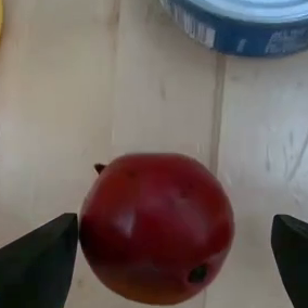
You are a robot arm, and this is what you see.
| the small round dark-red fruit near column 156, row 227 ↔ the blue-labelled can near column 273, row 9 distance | 7 centimeters |
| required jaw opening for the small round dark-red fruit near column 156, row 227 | 4 centimeters |
